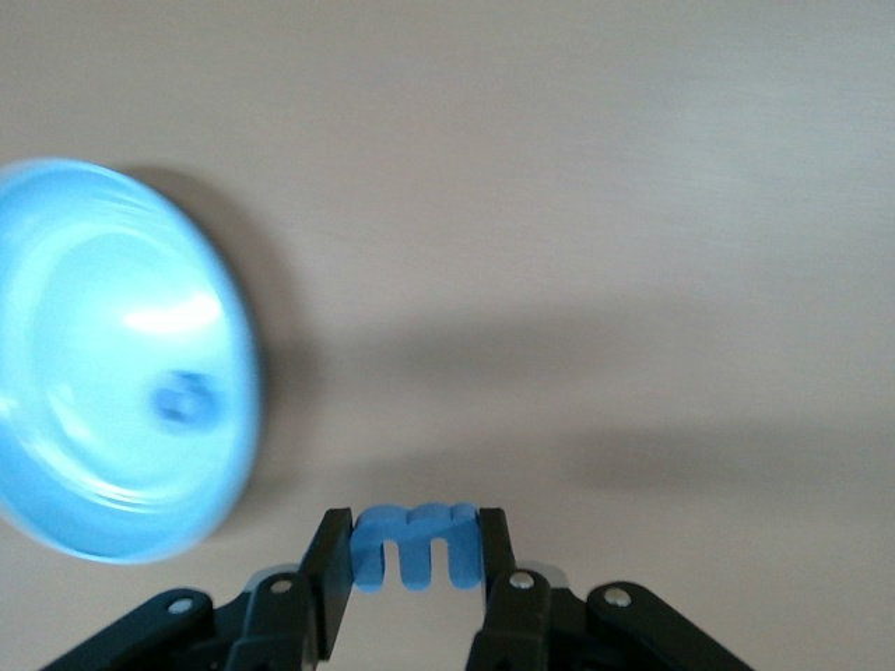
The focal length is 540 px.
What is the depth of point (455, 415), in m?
0.236
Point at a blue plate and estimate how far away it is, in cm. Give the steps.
Location: (132, 371)
Edges: (130, 179), (130, 562)
Size in the image = 562 − 179 = 383 px
Real size ≈ 19.3 cm
Depth = focal length × real size ÷ size in the image = 540 × 19.3 ÷ 383 = 27.2 cm
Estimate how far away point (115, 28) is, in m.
0.251
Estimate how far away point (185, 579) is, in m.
0.288
